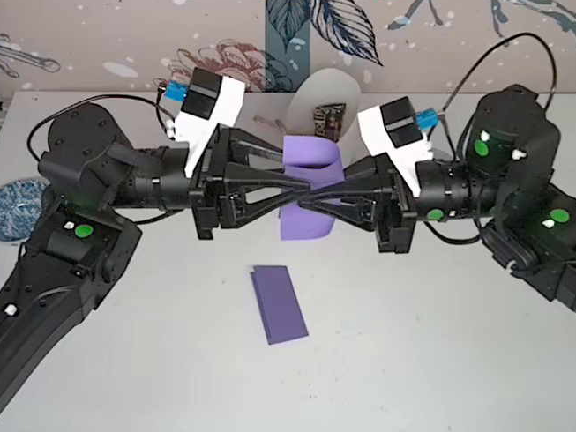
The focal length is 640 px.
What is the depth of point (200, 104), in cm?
52.4
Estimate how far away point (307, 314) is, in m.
0.967
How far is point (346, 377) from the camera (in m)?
0.894
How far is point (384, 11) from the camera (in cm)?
116.6
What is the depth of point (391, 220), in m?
0.611
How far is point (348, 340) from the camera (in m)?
0.929
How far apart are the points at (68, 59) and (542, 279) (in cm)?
94.8
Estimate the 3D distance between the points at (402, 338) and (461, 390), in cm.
10.6
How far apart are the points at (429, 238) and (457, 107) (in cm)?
16.9
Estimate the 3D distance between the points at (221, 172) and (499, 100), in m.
0.251
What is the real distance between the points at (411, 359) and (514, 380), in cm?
14.0
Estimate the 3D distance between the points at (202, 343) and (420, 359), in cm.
31.3
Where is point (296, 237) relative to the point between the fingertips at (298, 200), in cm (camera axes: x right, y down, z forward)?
0.0, 3.9, 2.5
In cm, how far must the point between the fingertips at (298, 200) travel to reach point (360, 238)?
7.1
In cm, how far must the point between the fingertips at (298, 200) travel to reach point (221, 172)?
9.8
